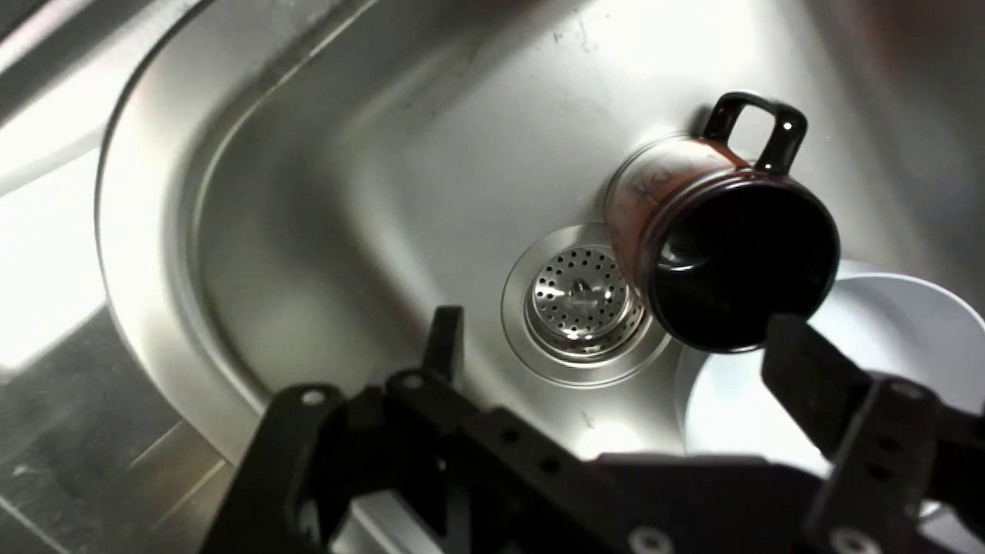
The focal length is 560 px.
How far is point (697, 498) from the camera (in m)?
0.087
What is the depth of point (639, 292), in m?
0.281
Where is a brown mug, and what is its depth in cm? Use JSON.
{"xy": [742, 266], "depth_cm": 30.1}
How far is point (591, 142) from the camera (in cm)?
32.5
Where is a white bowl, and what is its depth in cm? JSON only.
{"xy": [900, 330], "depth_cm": 37.0}
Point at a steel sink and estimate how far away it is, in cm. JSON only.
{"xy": [461, 193], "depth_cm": 32.8}
